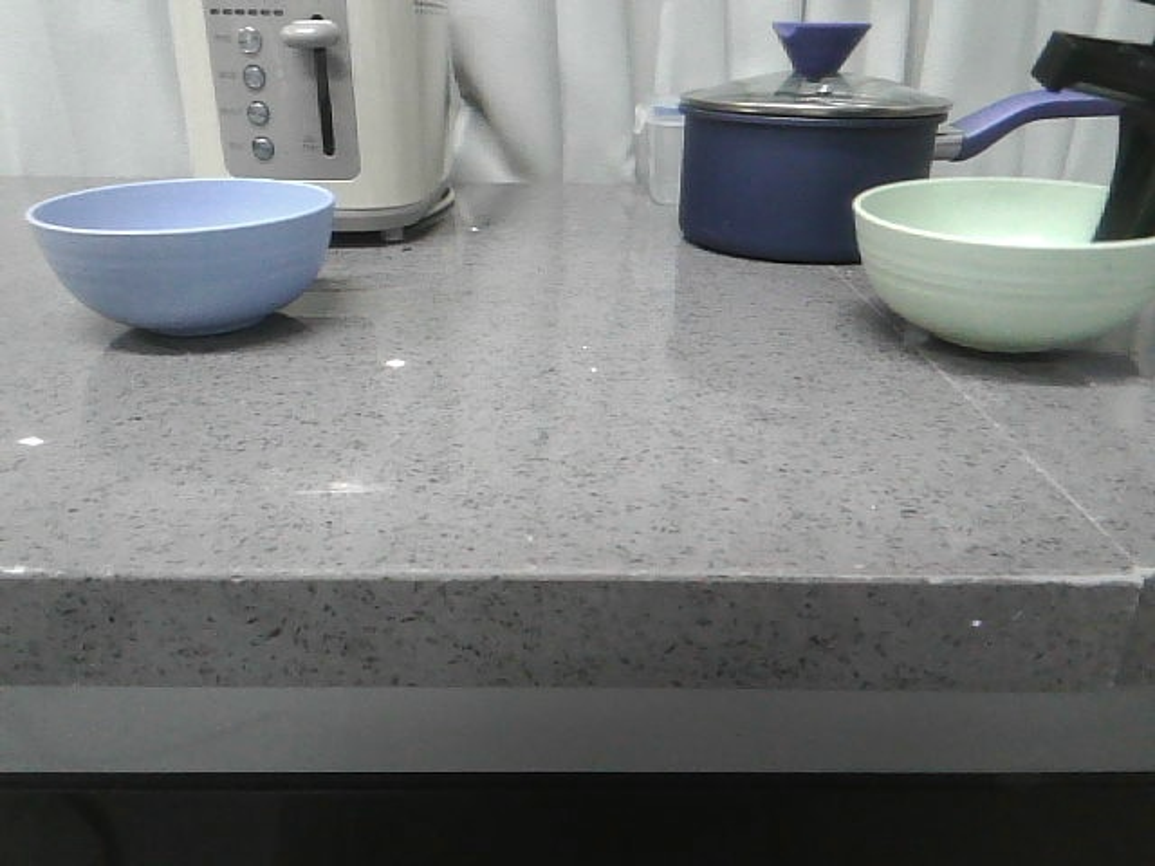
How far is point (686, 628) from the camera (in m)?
0.249
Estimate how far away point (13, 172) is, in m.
0.846
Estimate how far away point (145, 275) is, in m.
0.373
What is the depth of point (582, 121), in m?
0.801
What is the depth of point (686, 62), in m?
0.789
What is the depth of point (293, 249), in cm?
40.0
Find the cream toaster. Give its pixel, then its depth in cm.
(345, 101), 54.3 cm
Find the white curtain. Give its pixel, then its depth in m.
(542, 91), 0.837 m
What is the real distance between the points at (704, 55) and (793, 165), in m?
0.319
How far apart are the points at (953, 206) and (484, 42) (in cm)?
51.7
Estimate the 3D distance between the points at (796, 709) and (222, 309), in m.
0.290
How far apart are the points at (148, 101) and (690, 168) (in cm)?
52.8
